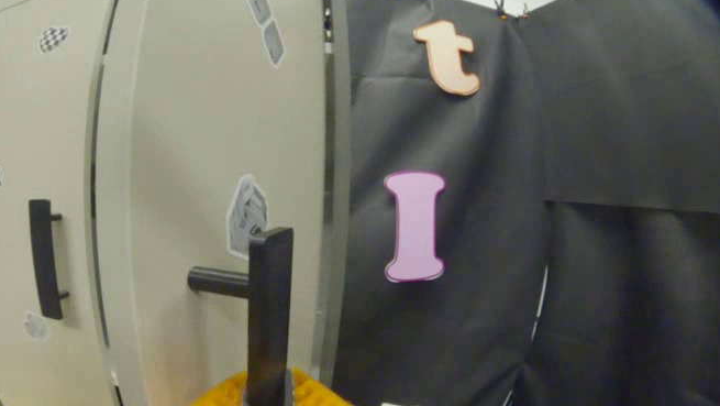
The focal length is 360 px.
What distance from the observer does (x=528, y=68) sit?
99.4cm

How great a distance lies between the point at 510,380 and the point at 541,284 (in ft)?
1.280

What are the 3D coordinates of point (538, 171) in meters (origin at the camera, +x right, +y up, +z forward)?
(0.553, 0.120, 0.986)

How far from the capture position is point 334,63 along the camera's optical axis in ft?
1.067

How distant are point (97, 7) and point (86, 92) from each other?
13.9 cm

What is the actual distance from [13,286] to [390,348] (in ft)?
3.026

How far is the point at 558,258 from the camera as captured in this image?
3.076ft

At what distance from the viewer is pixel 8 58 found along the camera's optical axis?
0.244m

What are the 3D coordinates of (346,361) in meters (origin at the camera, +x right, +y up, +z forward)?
(-0.016, -0.503, 0.914)

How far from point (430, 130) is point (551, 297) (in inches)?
26.24

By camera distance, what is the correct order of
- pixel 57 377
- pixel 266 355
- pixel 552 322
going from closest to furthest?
pixel 266 355 → pixel 57 377 → pixel 552 322

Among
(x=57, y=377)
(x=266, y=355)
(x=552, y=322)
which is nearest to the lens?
(x=266, y=355)

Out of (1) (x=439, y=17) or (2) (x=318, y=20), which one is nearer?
(2) (x=318, y=20)

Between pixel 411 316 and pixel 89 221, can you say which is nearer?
pixel 89 221

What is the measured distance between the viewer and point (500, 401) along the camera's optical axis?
1.023 m

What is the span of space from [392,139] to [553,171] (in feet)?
1.668

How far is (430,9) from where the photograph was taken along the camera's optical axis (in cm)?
97.7

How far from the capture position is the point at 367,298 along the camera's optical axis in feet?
3.010

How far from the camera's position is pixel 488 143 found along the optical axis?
97.0cm

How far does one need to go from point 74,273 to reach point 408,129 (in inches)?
33.46

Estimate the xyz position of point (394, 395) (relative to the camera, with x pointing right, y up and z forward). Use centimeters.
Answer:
(14.4, -65.8, 94.8)

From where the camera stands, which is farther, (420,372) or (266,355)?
(420,372)

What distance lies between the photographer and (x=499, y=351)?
0.992m
